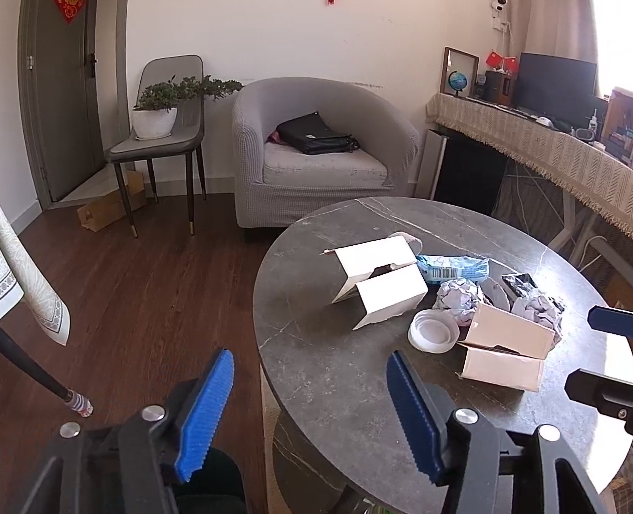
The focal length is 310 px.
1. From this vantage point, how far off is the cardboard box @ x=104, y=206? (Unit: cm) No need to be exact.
Looks like 141 cm.
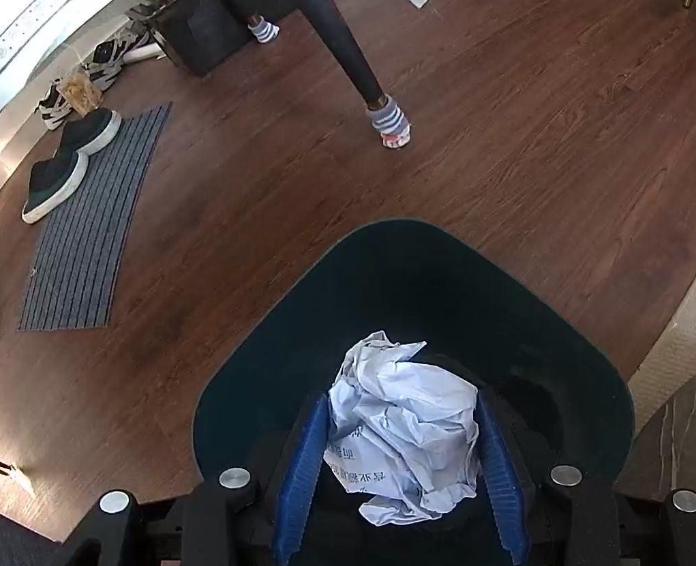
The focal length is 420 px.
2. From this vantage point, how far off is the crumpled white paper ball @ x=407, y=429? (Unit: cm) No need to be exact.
Looks like 10 cm.
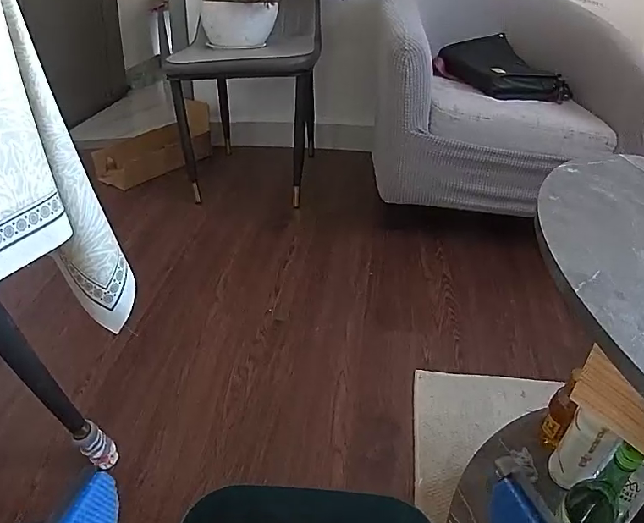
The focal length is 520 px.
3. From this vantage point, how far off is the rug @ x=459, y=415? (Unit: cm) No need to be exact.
Looks like 85 cm.
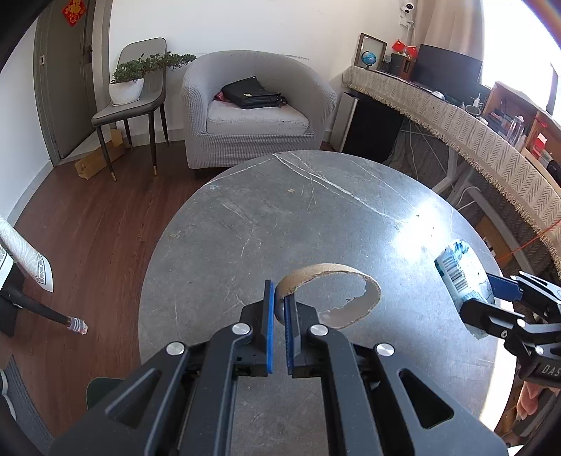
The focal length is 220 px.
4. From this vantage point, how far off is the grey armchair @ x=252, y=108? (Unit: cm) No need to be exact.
Looks like 95 cm.
